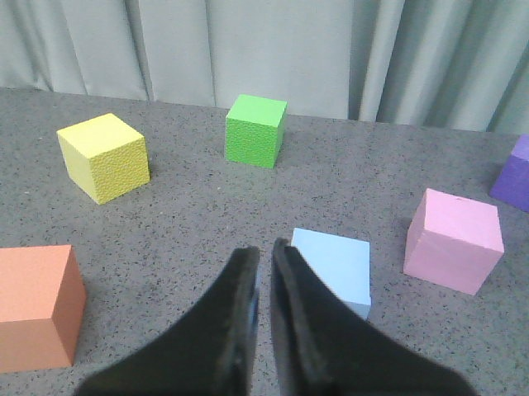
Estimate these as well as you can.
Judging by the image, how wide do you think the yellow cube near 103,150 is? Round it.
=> 9 centimetres
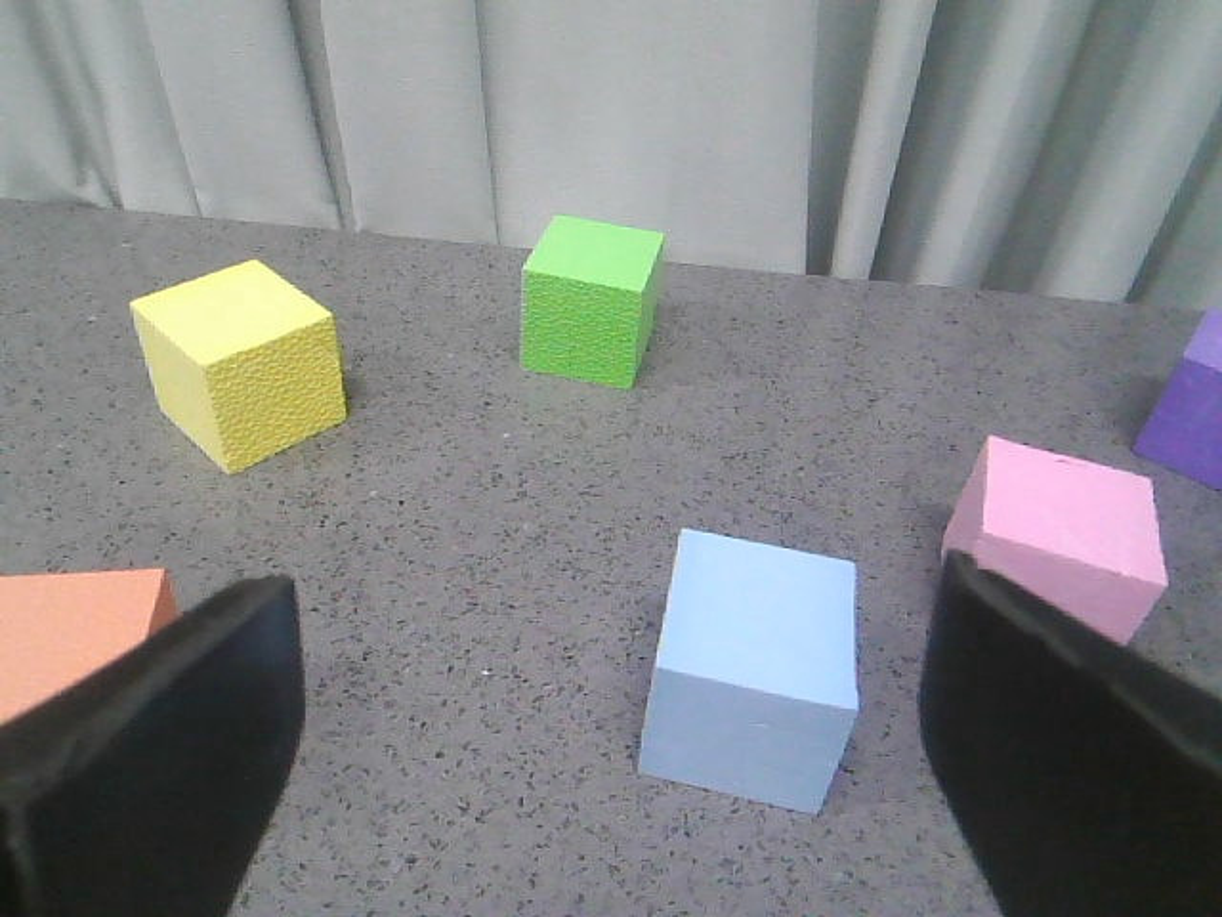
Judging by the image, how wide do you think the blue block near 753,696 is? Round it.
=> 6 centimetres
